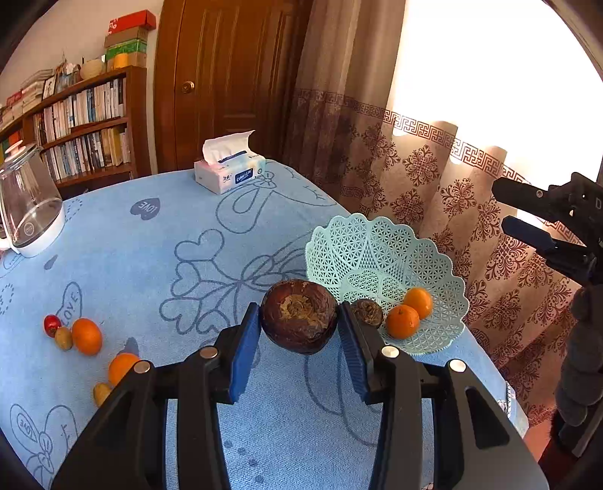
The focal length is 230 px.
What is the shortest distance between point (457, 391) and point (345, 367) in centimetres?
17.7

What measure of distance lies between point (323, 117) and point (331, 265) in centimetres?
82.2

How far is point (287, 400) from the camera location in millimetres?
178

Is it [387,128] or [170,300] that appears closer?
[170,300]

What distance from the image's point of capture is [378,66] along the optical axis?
0.678 m

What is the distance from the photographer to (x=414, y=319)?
0.733 feet

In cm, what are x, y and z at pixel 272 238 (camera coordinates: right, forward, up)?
(-4.0, 34.4, 1.6)

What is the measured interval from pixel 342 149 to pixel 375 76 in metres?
0.373

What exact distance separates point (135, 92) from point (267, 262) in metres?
1.187

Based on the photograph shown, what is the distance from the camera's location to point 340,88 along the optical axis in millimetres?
777

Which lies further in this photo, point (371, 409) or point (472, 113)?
point (472, 113)

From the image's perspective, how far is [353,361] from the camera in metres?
0.082

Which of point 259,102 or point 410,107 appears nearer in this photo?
point 410,107

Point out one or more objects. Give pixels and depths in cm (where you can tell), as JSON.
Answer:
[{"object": "red tomato", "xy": [51, 324]}, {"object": "pale green lattice basket", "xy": [381, 248], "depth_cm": 33.5}, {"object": "tissue box", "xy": [230, 172], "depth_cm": 41.0}, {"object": "glass kettle", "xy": [28, 202]}, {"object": "smaller dark fruit", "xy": [366, 312], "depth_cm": 22.7}, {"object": "blue tablecloth", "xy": [158, 264], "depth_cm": 27.0}]

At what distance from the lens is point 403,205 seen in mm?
749

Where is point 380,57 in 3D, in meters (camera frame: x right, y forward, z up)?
(0.322, 0.648, 0.765)

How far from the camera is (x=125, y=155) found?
0.881m

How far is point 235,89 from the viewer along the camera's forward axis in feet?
3.374
